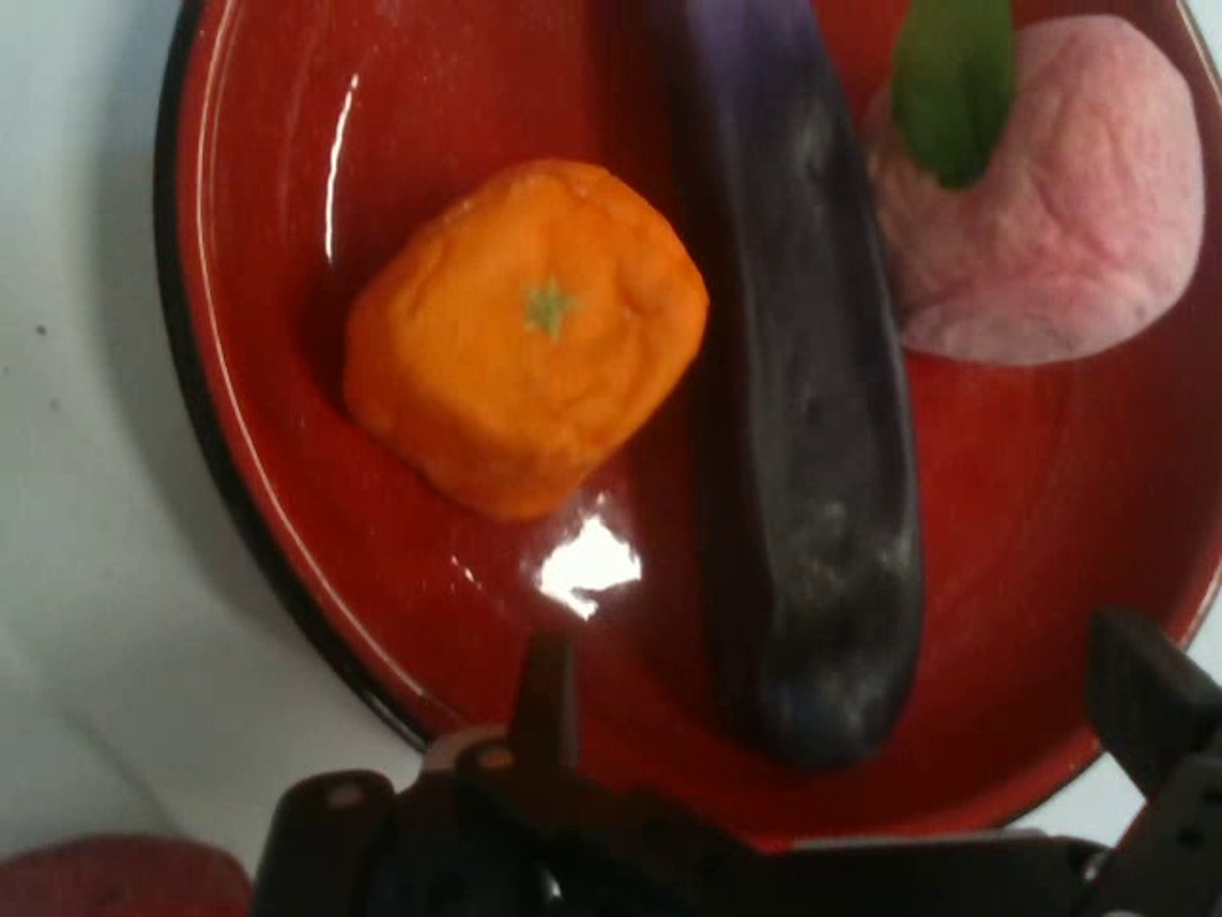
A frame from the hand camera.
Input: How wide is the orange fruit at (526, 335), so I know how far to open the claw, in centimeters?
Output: Maybe 6.3 centimeters.
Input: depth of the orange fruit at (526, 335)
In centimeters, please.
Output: 18.9 centimeters.
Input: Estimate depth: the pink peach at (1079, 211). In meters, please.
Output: About 0.216 meters.
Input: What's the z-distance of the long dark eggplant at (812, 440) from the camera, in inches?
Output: Somewhere near 8.6 inches.
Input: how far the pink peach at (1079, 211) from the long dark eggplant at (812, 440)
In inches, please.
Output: Somewhere around 2.5 inches.
